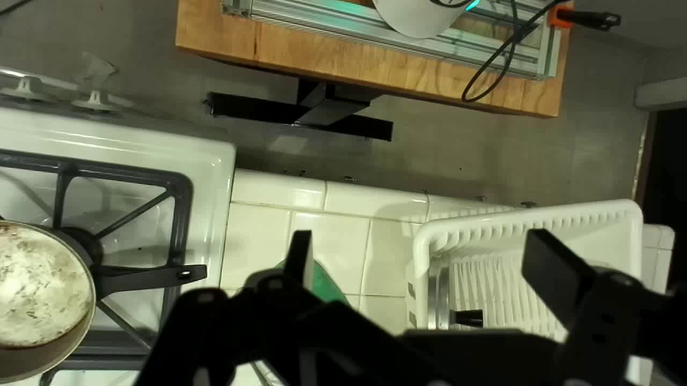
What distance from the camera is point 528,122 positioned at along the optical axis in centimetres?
182.6

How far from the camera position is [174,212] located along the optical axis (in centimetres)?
48.9

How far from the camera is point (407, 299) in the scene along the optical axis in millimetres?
535

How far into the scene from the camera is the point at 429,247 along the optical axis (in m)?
0.476

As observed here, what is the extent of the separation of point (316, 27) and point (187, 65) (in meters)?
0.984

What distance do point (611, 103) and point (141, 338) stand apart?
2.246m

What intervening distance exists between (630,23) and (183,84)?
6.318 ft

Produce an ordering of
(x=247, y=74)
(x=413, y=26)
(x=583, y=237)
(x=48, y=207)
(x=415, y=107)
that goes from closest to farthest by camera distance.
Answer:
(x=48, y=207) → (x=413, y=26) → (x=583, y=237) → (x=247, y=74) → (x=415, y=107)

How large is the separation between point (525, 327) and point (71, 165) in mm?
667

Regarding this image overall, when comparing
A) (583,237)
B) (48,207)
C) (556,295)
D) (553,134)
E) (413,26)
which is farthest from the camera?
(553,134)

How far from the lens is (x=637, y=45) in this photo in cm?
196.5

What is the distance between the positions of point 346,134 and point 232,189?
3.612 ft

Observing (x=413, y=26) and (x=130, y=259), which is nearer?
(x=130, y=259)

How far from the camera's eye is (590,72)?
190.9 cm

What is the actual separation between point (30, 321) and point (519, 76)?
0.734m

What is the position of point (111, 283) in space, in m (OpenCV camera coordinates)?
(-0.254, 0.095, 0.427)

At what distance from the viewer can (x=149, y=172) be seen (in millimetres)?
471

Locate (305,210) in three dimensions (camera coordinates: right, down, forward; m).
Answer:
(-0.057, 0.020, 0.540)

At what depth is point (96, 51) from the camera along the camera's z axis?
1.270 m

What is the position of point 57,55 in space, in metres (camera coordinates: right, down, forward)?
(-0.908, -0.443, 1.238)

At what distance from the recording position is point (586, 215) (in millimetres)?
508

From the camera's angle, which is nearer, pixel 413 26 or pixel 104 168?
pixel 104 168

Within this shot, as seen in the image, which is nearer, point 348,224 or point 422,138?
point 348,224
